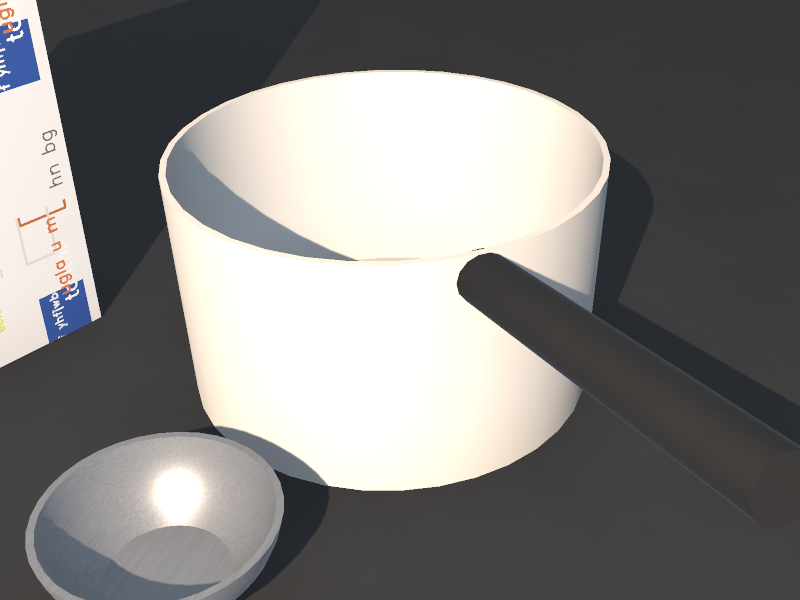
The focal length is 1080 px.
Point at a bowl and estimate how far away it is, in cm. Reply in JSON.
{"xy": [157, 521], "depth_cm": 44.4}
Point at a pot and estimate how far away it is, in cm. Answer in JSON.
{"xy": [415, 329], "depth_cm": 41.7}
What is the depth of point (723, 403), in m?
0.287
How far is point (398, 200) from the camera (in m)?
0.603
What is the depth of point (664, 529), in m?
0.442
